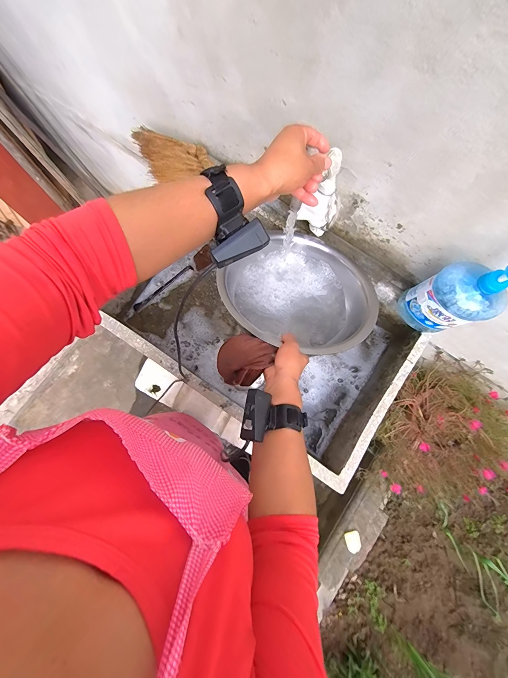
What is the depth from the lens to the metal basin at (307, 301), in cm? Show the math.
Opposite edges: (218, 294), (376, 294)
Actual size across the line of sight ≈ 35.3 cm
Size in pixels = 376 - 218 = 158 px
Focal length ≈ 300 px
Distance from the camera = focal length * actual size / size in pixels = 300 * 35.3 / 158 = 67.0 cm
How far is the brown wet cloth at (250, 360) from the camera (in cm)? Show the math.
Opposite edges: (254, 336), (230, 385)
Actual size across the line of sight ≈ 9.7 cm
Size in pixels = sqrt((254 - 230)^2 + (385 - 336)^2) = 55 px
Distance from the camera = focal length * actual size / size in pixels = 300 * 9.7 / 55 = 52.9 cm
